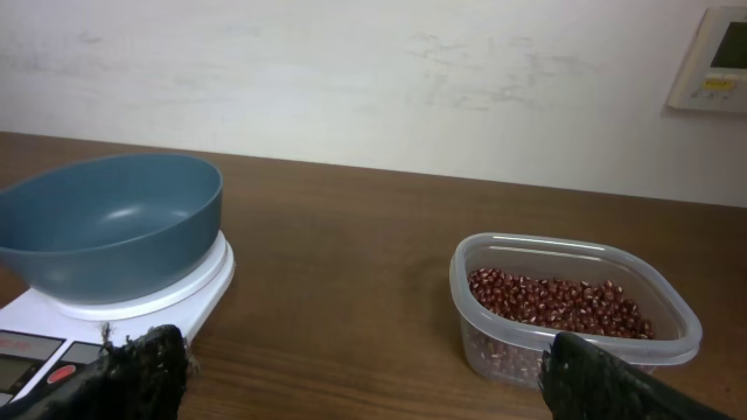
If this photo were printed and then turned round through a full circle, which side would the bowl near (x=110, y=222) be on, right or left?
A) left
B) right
A)

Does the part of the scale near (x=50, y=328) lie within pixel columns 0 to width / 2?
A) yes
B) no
A)

